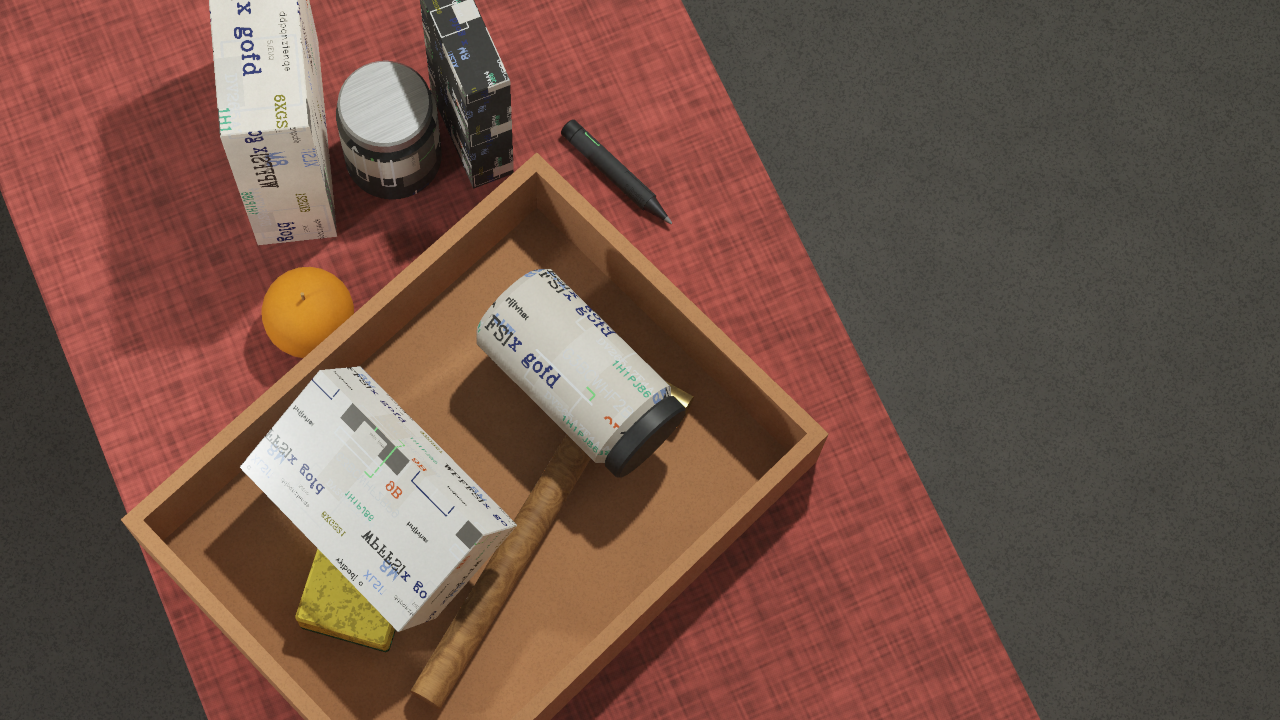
**In the actual world, the marker seen at (x=613, y=169) is how far from pixel (x=455, y=499)?**
about 0.32 m

**Ranking the marker seen at (x=613, y=169) and pixel (x=43, y=556) by distance from the camera, which comes out farther?**
pixel (x=43, y=556)

**How far back from the lens is the box seen at (x=377, y=496)?**
about 1.53 m

**Find the distance between the box seen at (x=377, y=496) and pixel (x=731, y=449).**
about 0.28 m

